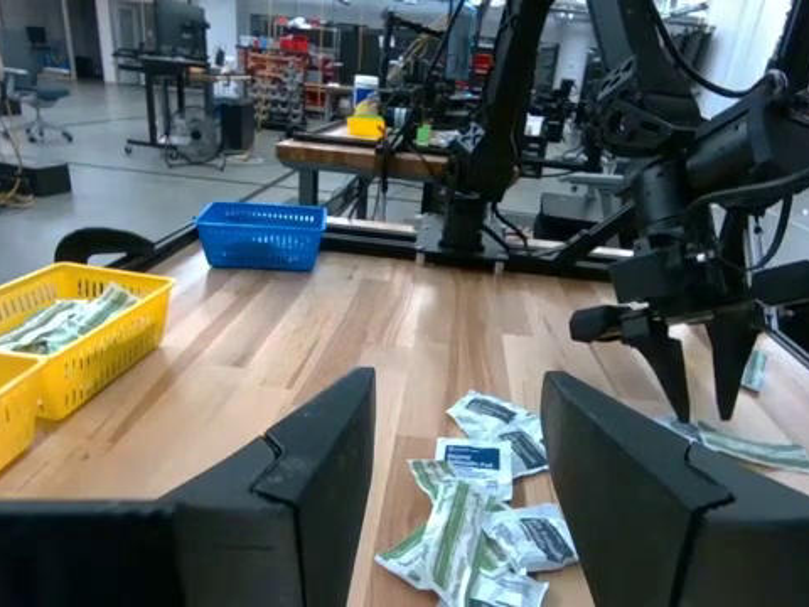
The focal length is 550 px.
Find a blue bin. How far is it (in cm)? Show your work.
Pixel: (263, 236)
Edge pixels: (199, 233), (320, 238)
Size in the image = sqrt((320 - 199)**2 + (238 - 233)**2) = 121 px
Actual size ~ 14.3 cm
Distance from the camera = focal length * actual size / size in the image = 550 * 14.3 / 121 = 65.0 cm
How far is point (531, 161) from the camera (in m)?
1.679
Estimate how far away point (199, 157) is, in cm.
427.1
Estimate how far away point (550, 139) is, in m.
1.860
